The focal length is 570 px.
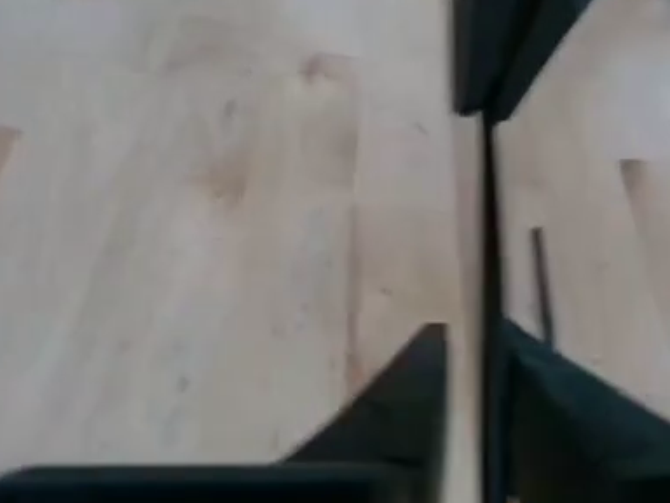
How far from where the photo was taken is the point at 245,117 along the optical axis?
0.267 metres

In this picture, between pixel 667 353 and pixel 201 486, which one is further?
pixel 667 353

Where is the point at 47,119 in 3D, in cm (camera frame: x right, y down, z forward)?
(-11.9, -5.6, 25.4)

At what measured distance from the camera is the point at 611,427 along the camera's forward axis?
0.202 ft

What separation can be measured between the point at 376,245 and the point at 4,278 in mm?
135

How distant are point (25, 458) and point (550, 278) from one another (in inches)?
7.88

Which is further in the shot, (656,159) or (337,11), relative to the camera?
(337,11)

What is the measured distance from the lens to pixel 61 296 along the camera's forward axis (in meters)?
0.213

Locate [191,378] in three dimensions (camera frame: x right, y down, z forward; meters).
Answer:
(-0.048, 0.043, 0.201)

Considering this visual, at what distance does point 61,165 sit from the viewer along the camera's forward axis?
24.2cm

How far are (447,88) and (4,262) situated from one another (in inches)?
8.39

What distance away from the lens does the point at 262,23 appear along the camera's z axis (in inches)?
11.94

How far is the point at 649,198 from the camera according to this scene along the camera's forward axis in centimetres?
27.0

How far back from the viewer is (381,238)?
23.9cm

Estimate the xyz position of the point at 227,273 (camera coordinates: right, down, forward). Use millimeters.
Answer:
(-40, 8, 224)

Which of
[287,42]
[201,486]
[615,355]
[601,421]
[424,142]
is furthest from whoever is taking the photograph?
[287,42]

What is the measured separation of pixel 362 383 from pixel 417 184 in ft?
0.323

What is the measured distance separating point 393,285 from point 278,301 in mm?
46

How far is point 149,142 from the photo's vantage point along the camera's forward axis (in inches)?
9.98

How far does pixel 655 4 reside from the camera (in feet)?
1.219

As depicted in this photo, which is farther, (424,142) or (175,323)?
(424,142)

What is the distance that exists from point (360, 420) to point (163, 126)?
0.219 metres

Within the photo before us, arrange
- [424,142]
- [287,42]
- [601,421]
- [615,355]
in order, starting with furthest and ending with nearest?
[287,42] → [424,142] → [615,355] → [601,421]
